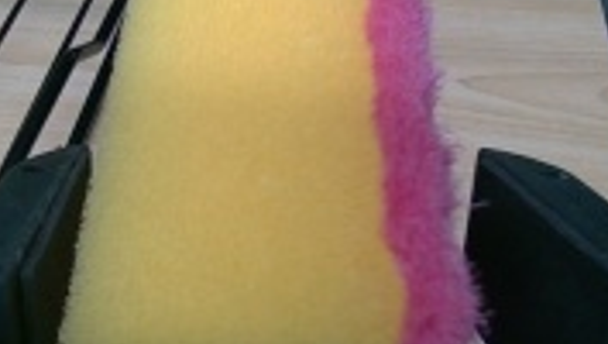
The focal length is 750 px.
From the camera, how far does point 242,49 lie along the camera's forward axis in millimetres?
70

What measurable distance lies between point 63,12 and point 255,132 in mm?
195

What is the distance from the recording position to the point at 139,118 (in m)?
0.062

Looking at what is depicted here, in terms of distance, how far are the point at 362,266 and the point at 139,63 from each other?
1.16 inches

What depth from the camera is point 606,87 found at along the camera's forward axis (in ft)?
0.738

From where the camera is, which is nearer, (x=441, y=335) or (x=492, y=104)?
(x=441, y=335)

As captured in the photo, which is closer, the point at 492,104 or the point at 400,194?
the point at 400,194

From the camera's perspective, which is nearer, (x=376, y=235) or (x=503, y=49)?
(x=376, y=235)

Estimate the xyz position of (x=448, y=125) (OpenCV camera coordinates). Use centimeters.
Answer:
(3.9, -1.3, 21.3)

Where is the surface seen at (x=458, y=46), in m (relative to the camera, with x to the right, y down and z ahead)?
(0.046, -0.038, 0.234)

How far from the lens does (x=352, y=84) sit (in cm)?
6.7

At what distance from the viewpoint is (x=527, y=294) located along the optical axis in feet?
0.302

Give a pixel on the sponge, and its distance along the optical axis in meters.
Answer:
(249, 194), 0.059 meters

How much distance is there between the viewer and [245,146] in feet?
0.205

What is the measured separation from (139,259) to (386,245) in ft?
0.059

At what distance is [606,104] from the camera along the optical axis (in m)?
0.221

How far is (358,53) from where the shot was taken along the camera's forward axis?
0.227 ft
